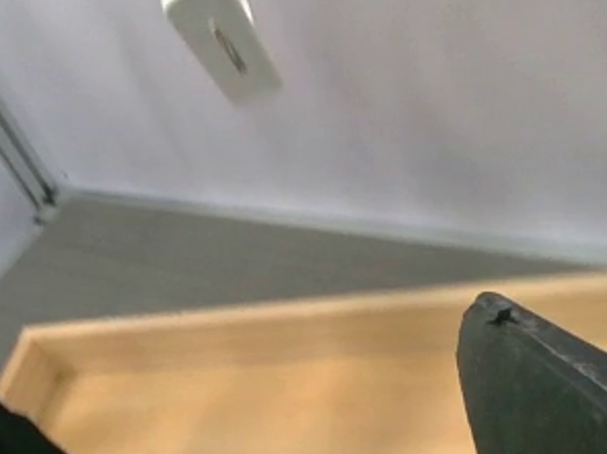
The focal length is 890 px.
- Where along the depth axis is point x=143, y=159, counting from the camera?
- 895 millimetres.
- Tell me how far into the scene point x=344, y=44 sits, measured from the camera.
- 659 millimetres.
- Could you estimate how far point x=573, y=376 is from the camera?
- 108 millimetres.
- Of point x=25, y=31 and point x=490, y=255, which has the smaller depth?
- Point x=490, y=255.
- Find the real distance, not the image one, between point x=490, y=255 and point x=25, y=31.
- 483 millimetres.
